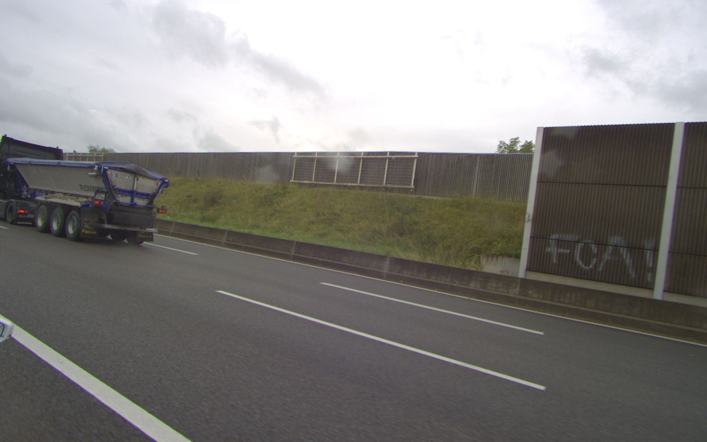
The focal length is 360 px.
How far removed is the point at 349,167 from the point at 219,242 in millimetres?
10844

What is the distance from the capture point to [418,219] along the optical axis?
1949 cm

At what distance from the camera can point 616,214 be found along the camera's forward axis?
12.3m

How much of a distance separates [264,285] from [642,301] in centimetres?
1082

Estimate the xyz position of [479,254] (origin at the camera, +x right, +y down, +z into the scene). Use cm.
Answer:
(569, 102, 1659)

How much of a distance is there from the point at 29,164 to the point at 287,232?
38.6ft

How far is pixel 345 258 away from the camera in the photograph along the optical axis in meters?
16.0

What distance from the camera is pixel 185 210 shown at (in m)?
27.9

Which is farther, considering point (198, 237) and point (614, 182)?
point (198, 237)

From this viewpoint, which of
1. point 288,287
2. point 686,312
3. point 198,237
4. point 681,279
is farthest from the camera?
point 198,237

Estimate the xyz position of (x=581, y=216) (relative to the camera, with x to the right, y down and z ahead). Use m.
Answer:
(8.00, -0.48, 12.81)

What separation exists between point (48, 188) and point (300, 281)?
12.5 meters

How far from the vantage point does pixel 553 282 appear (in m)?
13.2

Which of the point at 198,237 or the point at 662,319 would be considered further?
the point at 198,237

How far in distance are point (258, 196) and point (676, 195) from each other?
2364cm

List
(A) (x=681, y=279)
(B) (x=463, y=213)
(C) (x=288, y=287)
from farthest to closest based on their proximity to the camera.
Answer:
1. (B) (x=463, y=213)
2. (A) (x=681, y=279)
3. (C) (x=288, y=287)

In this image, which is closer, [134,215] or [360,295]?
[360,295]

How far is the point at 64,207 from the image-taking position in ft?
50.5

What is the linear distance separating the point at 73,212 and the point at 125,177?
270 cm

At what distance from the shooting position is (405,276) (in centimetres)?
1439

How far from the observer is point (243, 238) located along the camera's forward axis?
1945 centimetres

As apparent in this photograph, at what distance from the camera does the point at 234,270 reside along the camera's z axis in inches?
435

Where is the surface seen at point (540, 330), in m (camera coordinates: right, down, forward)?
(4.14, 2.13, 8.10)
